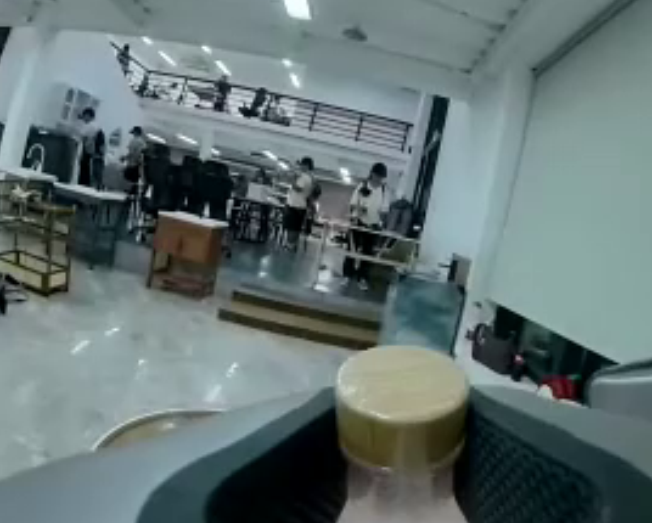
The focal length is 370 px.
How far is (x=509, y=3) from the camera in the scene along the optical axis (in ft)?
6.459

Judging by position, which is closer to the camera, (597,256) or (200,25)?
(597,256)

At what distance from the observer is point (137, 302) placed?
3.022 m

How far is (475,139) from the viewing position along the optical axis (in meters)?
2.933

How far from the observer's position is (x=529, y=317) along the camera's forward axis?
1.905m

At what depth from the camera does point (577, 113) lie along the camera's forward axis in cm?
165.5

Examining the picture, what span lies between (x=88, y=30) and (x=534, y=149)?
5030 mm

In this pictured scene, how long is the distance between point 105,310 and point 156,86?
3856 millimetres

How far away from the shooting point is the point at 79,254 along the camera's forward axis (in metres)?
3.777

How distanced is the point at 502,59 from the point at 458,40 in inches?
19.76

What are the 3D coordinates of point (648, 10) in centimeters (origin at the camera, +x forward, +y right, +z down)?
(104.6, 145.6, -113.5)

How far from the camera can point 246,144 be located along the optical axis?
5.067 meters

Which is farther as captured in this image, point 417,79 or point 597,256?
point 417,79

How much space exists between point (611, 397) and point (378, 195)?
3886 millimetres

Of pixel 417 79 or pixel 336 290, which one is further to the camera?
pixel 336 290

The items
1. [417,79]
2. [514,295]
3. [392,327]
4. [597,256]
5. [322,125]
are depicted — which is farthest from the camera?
[322,125]

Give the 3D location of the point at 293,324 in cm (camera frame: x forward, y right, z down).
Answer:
(319.6, -28.5, 54.4)

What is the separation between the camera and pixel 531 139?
2179 millimetres

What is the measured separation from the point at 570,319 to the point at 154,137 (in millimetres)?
5653

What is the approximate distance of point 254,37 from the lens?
3403 mm

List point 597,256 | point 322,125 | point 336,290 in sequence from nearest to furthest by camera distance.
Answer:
point 597,256 < point 336,290 < point 322,125

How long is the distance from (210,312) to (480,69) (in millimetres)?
3301

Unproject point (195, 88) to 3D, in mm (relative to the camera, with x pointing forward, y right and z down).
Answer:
(4959, -1965, -2450)
